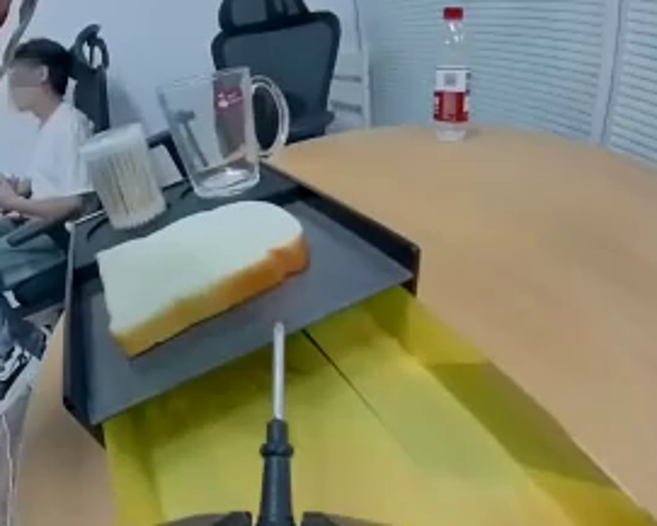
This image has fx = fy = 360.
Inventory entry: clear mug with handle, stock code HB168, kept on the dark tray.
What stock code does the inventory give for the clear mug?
The inventory gives the stock code HB168 for the clear mug.

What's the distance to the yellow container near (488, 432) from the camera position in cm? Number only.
18.9

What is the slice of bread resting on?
A dark grey tray

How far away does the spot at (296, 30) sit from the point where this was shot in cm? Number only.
119.6

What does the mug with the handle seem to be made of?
Clear glass or plastic

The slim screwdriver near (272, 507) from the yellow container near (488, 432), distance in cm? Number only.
14.5

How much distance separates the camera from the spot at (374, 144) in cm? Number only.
67.8

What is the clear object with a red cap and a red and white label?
It is a plastic drink bottle.

